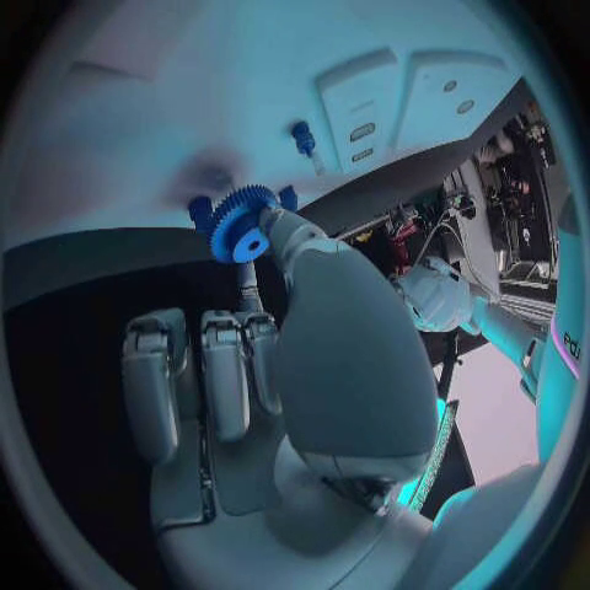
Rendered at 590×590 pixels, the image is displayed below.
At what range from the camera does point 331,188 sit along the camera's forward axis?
0.729ft

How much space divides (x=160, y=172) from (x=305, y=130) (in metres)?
0.104

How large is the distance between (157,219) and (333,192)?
237 millimetres

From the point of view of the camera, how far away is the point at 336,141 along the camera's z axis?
0.115 meters

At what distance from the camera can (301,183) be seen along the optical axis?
0.183 m

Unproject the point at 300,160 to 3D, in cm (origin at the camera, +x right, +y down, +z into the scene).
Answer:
(0.9, -10.2, 13.8)

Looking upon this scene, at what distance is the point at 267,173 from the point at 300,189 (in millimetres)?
68

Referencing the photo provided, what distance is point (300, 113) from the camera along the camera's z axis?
0.086 metres

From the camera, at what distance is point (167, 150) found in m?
0.068

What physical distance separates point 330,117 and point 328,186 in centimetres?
13.0

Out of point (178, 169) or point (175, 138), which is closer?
point (175, 138)

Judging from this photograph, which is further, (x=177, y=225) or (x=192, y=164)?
(x=177, y=225)

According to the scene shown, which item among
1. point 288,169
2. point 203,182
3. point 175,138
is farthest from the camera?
point 288,169

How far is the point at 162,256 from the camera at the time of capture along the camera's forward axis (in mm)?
201

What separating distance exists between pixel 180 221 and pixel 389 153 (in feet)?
0.807

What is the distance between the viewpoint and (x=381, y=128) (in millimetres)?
106

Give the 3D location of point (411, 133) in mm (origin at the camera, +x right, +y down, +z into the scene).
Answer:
(127, -136, 114)

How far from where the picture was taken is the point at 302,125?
96 millimetres

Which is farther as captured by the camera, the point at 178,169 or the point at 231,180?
the point at 231,180

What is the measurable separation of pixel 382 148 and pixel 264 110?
13.9cm

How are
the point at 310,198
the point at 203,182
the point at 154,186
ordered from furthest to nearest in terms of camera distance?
the point at 310,198, the point at 203,182, the point at 154,186

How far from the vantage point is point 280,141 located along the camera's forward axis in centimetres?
10.7

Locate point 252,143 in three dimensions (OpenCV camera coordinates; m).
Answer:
(-0.027, -0.086, 0.098)
